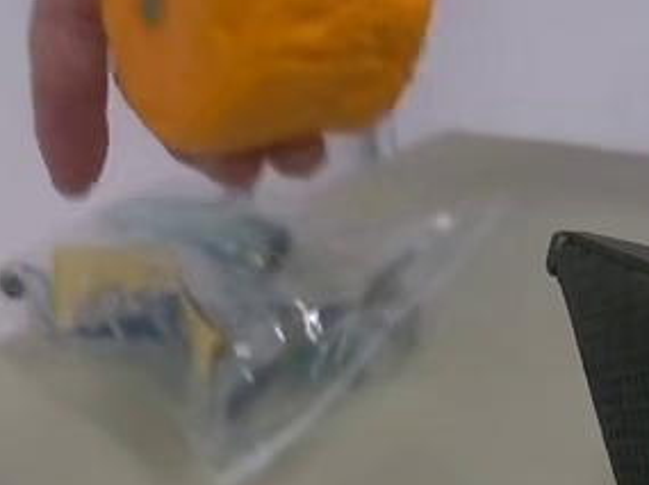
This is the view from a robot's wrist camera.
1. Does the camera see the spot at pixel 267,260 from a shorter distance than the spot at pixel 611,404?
No.
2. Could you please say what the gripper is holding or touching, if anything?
The dark gripper part visible at the right does not appear to be touching anything.
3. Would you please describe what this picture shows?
A hand holds an orange, round fruit above a clear bag with several items inside, on a pale beige surface, with a dark object at the right edge.
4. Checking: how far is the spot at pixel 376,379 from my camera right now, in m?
0.506 meters.
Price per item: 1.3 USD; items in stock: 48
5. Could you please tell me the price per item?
1.3 USD
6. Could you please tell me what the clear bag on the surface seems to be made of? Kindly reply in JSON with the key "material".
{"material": "plastic"}
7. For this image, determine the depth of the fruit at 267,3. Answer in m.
0.140 meters.
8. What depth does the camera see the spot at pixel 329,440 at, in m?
0.461 meters.
